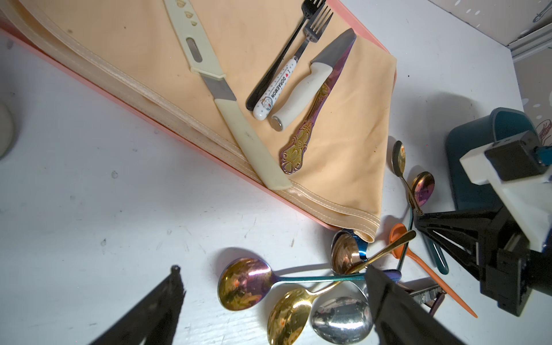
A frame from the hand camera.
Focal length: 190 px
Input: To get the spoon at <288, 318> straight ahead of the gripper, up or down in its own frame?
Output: Shift down.
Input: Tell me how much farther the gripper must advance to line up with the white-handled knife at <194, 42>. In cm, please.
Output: Something like 15.4 cm.
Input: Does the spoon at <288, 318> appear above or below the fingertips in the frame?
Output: In the frame, the spoon at <288, 318> is below the fingertips.
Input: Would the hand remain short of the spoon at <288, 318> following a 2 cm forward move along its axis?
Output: Yep
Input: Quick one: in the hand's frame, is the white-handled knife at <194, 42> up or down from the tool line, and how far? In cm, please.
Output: Move the gripper 10.5 cm up.
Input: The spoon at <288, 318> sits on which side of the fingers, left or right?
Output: Right!
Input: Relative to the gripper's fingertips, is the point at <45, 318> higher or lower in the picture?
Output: In the picture, the point at <45, 318> appears lower than the gripper's fingertips.
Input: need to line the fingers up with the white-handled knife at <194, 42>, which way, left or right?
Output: Left, as far as I can tell.
